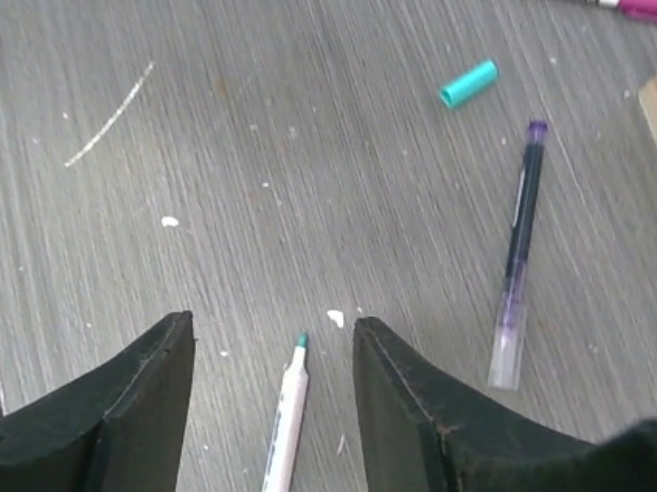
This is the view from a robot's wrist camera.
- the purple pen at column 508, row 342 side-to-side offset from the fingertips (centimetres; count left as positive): -11.6
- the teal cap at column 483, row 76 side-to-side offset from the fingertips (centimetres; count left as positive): -11.1
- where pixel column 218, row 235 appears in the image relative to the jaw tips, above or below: above
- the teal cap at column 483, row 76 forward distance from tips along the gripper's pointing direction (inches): 7.9
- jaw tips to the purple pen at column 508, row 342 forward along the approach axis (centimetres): 7.9
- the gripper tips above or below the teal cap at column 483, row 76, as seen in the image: below
